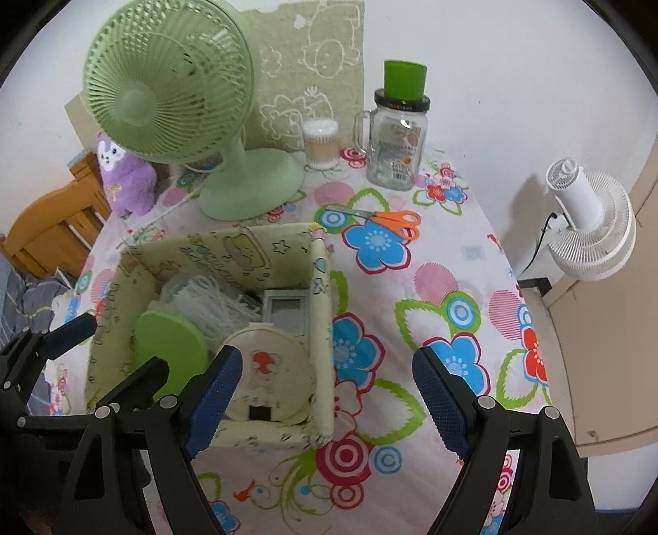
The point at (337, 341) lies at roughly nine inches from the camera.
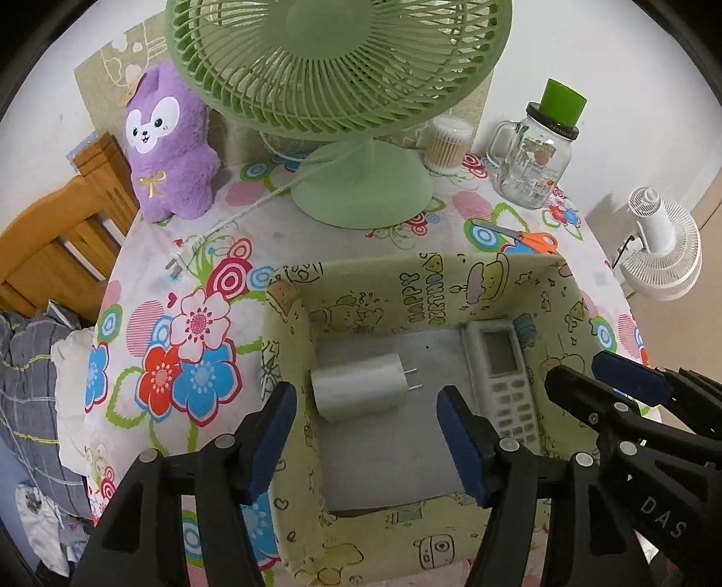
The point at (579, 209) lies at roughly twenty-one inches from the camera.
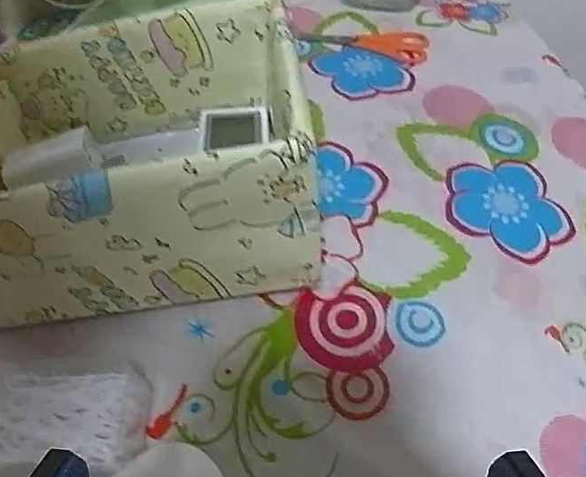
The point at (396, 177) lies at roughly thirteen inches from the camera.
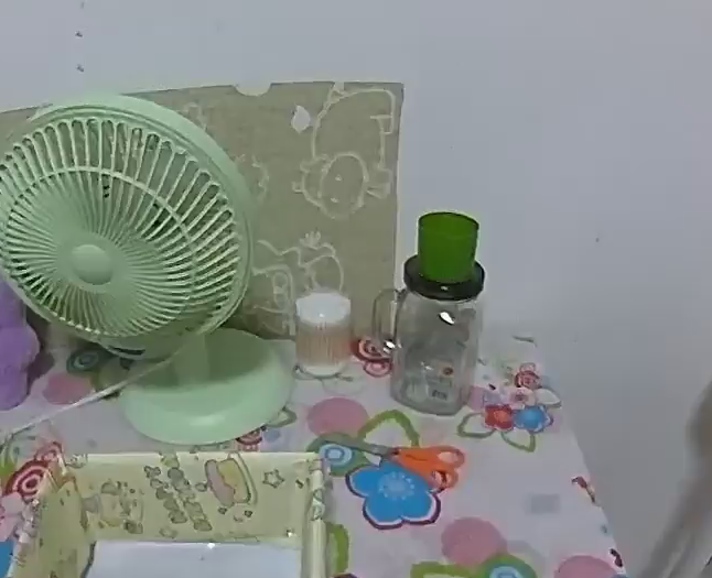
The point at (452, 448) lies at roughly twenty-four inches from the camera.
